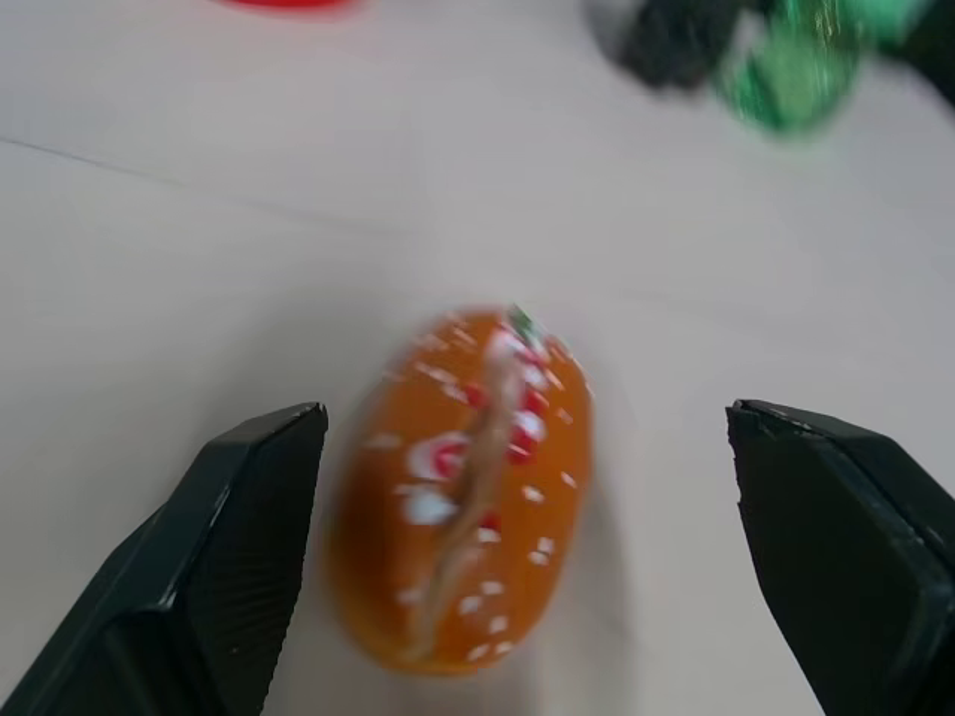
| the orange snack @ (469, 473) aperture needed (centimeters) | 5 |
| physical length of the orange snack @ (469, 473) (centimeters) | 7 |
